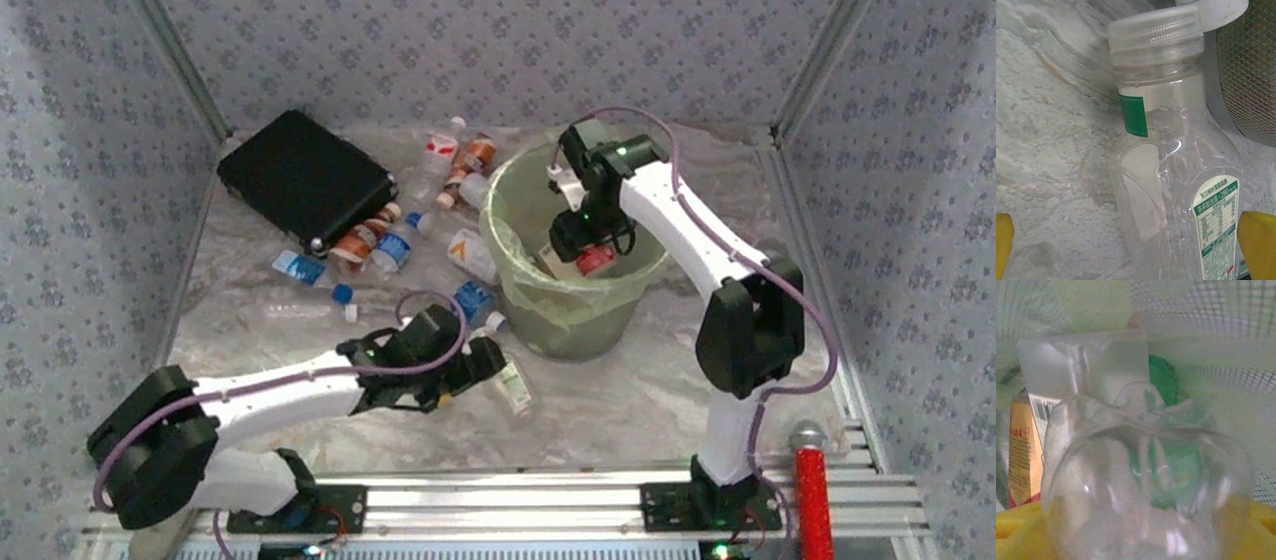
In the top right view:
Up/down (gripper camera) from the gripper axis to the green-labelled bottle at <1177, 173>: up
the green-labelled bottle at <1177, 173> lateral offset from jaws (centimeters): 2 right
